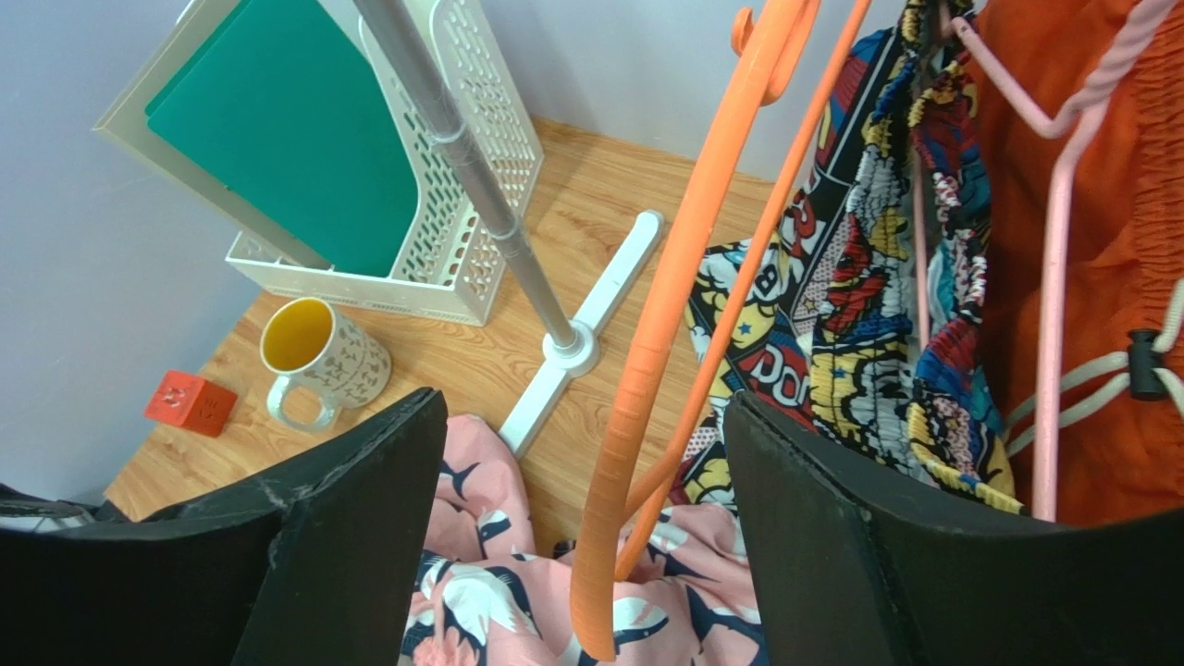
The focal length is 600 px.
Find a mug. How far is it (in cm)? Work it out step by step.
Location: (351, 377)
Opposite edges: (274, 417), (353, 322)
Size in pixels = sqrt((353 - 274)^2 + (417 - 322)^2) = 124 px
Real size ≈ 12.4 cm
Distance = focal length * real size / size in pixels = 600 * 12.4 / 124 = 60.0 cm
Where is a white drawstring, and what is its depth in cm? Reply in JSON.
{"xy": [1107, 363], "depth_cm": 20.6}
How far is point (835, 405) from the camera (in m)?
0.269
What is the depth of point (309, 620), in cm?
7.6
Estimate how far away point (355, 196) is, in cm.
64.8
